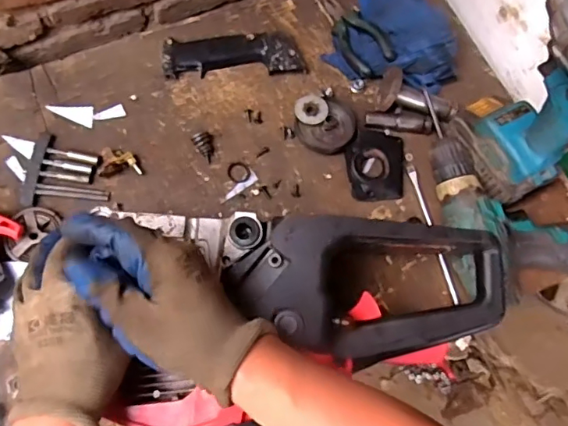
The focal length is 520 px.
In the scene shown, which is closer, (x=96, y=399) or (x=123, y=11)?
(x=96, y=399)

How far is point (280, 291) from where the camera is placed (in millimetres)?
430

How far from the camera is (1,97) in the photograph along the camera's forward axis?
59.3 centimetres

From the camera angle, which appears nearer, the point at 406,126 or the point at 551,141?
the point at 551,141

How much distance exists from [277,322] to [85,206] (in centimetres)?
28.0

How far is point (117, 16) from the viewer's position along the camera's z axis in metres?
0.836

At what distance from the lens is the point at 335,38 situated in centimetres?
67.8

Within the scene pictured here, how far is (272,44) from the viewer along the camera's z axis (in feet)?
2.134

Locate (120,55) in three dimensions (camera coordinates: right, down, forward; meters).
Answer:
(-0.209, -0.201, 0.633)

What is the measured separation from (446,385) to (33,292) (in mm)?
1253

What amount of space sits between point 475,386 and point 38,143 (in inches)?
49.40

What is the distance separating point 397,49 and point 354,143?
0.131 m

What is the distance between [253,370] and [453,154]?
14.72 inches

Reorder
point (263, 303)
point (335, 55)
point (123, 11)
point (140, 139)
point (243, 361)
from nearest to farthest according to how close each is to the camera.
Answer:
point (243, 361) < point (263, 303) < point (140, 139) < point (335, 55) < point (123, 11)

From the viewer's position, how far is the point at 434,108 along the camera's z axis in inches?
25.48

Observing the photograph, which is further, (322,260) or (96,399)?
(322,260)

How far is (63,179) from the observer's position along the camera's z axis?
1.886 ft

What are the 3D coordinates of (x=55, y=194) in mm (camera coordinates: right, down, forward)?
(-262, -21, 570)

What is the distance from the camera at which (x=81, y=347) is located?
362 millimetres

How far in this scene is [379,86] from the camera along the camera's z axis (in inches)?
25.89

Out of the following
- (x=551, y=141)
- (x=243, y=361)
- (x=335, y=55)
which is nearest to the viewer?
(x=243, y=361)

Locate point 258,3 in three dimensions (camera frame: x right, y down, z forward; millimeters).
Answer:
(-35, -284, 689)

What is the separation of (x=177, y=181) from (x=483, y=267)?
0.327m
